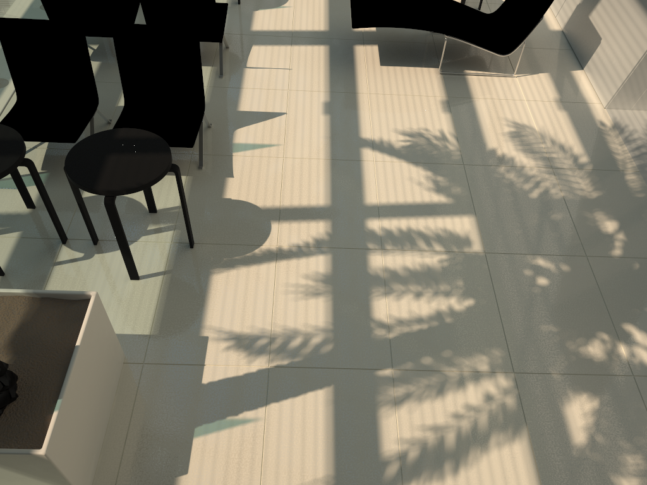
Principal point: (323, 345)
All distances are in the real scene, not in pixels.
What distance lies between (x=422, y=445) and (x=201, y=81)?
11.9ft

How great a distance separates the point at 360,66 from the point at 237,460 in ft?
15.4

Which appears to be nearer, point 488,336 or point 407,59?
point 488,336

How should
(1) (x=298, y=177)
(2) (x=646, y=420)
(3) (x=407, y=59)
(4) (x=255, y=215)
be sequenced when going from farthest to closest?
(3) (x=407, y=59) > (1) (x=298, y=177) > (4) (x=255, y=215) > (2) (x=646, y=420)

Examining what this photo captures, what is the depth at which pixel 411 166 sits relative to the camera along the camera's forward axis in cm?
498

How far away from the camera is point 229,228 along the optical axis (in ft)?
14.4

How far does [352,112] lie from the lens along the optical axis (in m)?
5.45

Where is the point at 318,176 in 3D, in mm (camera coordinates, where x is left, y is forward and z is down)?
(42, 4837, -1480)

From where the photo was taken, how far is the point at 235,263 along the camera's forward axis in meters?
4.18

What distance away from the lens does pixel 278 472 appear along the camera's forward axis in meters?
3.21

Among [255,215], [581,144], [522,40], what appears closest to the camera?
[255,215]

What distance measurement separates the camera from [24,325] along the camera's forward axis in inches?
118

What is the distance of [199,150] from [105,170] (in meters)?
1.42

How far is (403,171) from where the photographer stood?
4934 mm

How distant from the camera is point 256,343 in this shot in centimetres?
375

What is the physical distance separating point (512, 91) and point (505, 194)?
1.74 metres

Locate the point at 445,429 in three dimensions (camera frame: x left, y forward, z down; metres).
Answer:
(-0.76, 3.43, 0.52)

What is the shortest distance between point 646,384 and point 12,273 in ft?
14.8

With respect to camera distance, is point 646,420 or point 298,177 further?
point 298,177

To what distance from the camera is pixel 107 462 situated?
10.5 feet

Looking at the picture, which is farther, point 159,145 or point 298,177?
point 298,177

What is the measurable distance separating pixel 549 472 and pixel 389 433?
972mm

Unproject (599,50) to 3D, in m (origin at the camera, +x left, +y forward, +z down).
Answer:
(-2.97, 5.92, -3.16)
